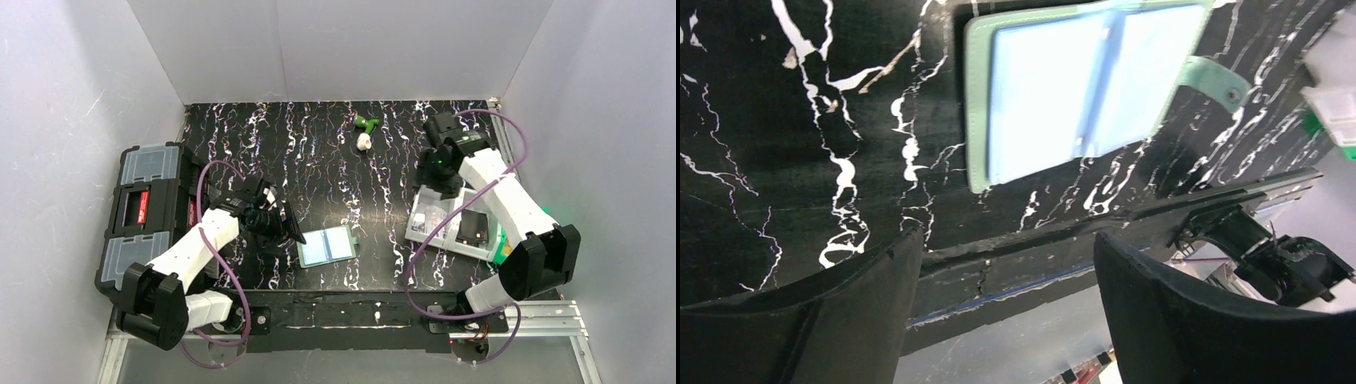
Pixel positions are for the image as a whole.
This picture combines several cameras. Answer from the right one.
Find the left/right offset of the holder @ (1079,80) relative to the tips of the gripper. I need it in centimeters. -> 4.0 cm to the right
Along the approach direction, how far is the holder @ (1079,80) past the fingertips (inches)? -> Approximately 3.6 in
